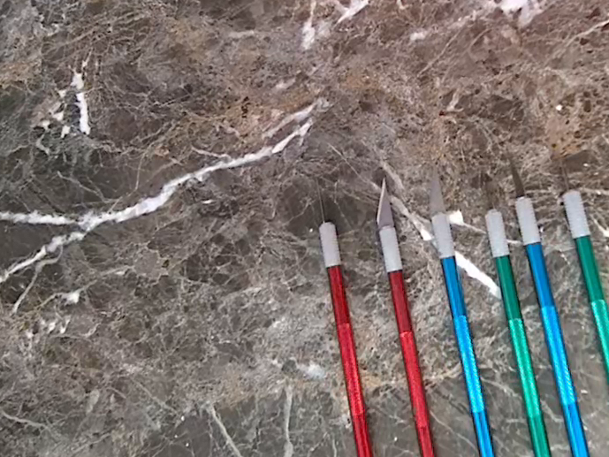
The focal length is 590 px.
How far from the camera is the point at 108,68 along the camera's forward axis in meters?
0.387

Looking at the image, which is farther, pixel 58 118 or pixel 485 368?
pixel 58 118

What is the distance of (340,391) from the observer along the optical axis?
11.82 inches

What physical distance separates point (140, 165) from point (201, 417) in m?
0.137

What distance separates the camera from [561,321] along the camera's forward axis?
259mm

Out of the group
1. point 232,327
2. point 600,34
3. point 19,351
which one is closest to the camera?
point 600,34

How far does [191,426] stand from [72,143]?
175 millimetres

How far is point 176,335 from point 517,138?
20.4 cm

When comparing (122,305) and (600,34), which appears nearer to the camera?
(600,34)

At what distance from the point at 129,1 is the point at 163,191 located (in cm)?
11.9

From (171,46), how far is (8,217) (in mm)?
138

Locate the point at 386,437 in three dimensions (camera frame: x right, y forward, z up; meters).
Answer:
(0.041, 0.288, -0.092)

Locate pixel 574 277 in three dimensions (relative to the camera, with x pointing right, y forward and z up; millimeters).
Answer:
(125, 258, -21)

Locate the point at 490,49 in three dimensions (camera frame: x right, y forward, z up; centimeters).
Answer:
(9.5, 28.8, 8.6)

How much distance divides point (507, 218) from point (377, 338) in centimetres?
8.4

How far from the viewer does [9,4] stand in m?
0.428

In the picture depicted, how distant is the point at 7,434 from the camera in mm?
379

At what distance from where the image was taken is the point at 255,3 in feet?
1.149

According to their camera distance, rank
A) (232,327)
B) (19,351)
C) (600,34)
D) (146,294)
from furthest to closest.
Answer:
(19,351)
(146,294)
(232,327)
(600,34)

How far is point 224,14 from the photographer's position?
35.8cm

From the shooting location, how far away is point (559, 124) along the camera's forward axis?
0.882ft

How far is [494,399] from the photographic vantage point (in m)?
0.268
